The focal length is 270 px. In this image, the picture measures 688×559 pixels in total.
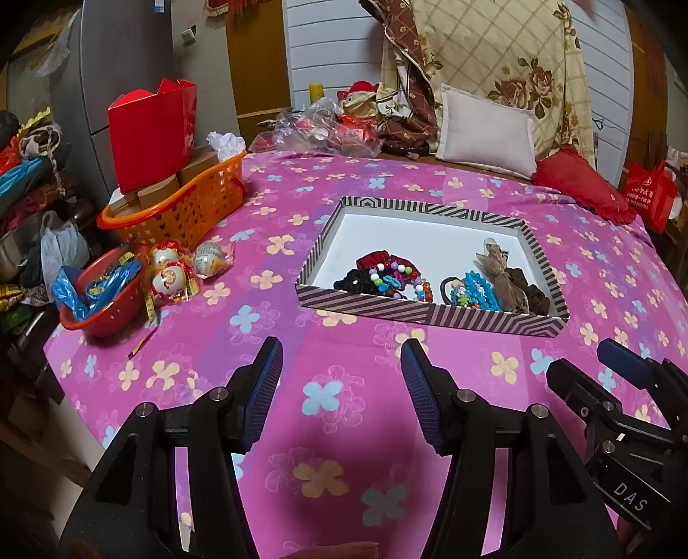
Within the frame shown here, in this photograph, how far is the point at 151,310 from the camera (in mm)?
289

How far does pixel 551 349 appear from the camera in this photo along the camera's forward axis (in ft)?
0.769

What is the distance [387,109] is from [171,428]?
1.073 metres

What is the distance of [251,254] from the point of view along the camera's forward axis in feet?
1.291

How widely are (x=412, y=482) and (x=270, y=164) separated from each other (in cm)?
78.4

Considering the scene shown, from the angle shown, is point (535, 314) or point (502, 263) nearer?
point (535, 314)

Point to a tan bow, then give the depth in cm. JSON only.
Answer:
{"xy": [506, 285], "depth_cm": 26.8}

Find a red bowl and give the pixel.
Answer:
(102,296)

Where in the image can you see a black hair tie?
(442, 287)

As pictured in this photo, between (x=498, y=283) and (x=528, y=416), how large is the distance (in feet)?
0.857

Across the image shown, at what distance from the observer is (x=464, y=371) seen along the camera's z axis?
0.769 ft

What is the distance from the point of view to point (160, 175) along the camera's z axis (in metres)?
0.346

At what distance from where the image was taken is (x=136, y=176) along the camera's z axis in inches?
12.31

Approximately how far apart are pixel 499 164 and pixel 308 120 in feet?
2.405

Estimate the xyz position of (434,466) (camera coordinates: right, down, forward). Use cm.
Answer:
(7.8, 15.3, 17.0)

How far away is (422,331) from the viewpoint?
0.276 m

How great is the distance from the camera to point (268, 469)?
0.176m

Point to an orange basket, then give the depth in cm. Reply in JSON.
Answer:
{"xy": [189, 206], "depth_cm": 38.7}

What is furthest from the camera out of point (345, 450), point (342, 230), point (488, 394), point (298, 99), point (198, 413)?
point (298, 99)

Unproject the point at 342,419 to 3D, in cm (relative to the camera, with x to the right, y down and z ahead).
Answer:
(0.3, 12.1, 21.1)

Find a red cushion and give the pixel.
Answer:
(580,185)
